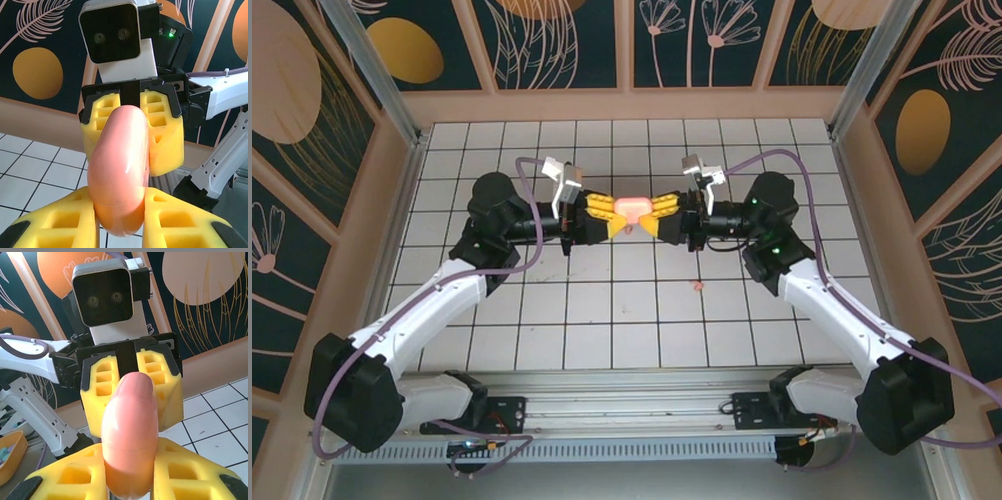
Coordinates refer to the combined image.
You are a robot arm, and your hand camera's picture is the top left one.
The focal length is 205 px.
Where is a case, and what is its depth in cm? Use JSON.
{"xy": [119, 159], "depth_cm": 7.2}
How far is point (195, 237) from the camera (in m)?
0.057
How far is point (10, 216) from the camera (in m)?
0.445
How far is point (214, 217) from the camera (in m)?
0.065
